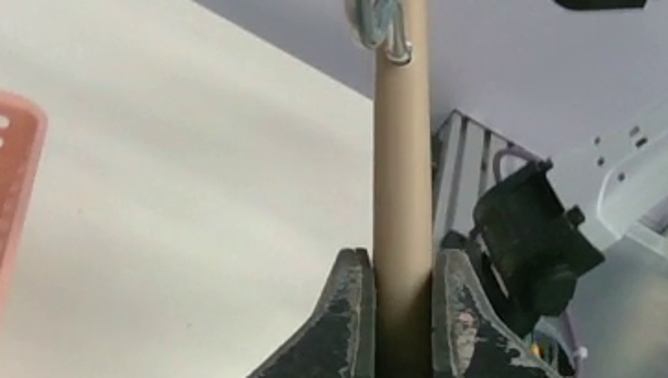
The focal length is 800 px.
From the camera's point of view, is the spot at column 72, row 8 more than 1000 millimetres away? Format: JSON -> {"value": false}
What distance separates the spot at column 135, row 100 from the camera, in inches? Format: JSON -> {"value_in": 25.8}
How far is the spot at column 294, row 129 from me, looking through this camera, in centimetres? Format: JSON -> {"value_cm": 72.5}
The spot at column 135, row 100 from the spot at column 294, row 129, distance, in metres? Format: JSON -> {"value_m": 0.142}
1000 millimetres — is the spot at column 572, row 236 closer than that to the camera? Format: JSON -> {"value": true}
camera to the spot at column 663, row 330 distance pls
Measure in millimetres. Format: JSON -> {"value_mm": 759}
